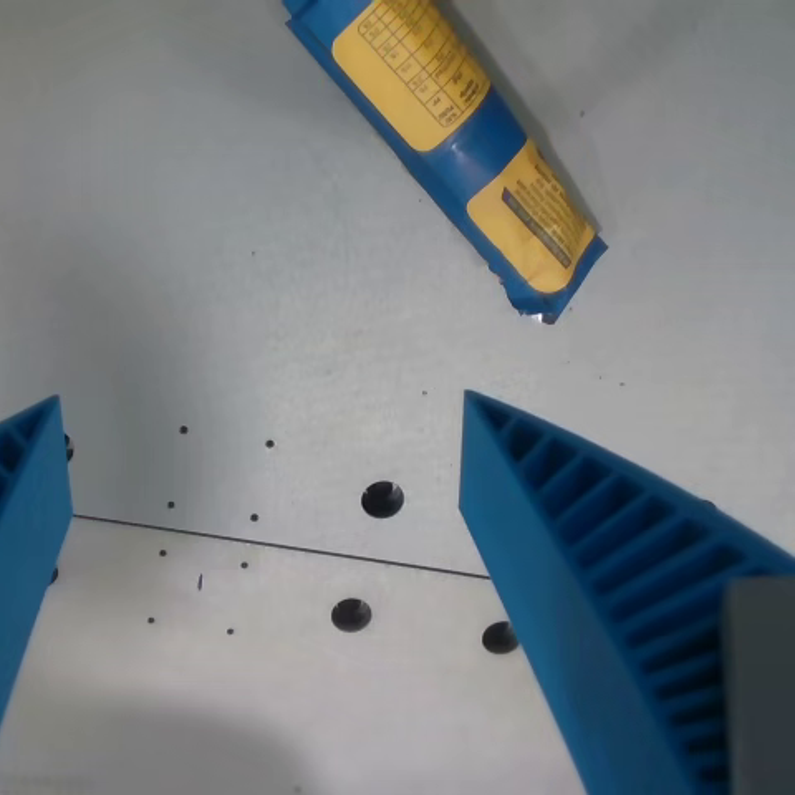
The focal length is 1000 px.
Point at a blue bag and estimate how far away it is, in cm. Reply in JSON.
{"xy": [451, 133], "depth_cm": 33.2}
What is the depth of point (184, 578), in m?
0.440
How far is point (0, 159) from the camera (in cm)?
36.4
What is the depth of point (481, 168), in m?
0.337
